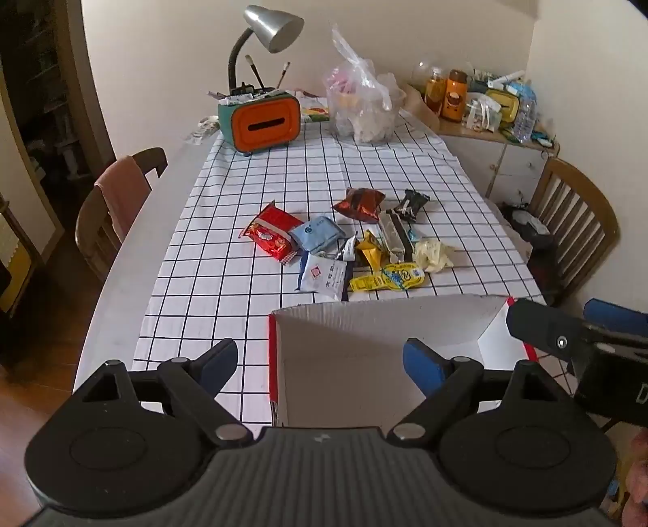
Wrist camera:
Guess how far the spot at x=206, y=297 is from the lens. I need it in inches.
17.3

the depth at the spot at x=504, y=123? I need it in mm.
921

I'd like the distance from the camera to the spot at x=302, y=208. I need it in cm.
58.5

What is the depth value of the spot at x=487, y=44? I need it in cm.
84.6

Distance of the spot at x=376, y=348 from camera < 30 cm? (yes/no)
no

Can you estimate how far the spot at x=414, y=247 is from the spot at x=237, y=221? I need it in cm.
32.6

